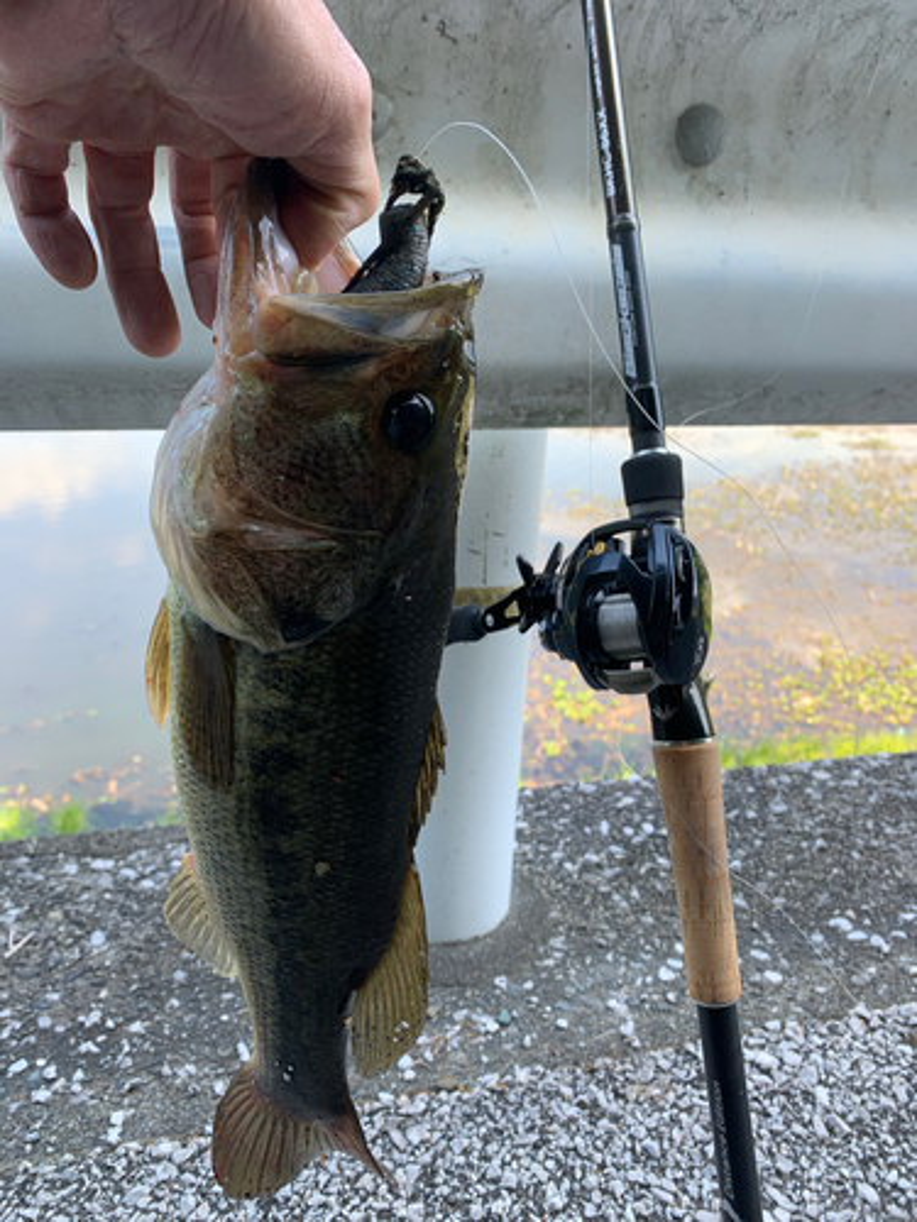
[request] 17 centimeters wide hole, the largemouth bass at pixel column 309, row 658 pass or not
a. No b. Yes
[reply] b
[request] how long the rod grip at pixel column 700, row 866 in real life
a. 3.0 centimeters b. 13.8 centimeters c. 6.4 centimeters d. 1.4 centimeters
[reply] b
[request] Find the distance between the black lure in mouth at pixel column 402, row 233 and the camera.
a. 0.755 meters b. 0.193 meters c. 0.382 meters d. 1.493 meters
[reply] c
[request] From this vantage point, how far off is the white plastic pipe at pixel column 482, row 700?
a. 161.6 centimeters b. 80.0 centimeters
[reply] b
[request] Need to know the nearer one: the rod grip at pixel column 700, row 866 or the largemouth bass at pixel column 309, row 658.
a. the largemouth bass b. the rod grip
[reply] a
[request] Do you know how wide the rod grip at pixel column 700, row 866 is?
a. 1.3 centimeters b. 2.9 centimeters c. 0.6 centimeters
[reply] b
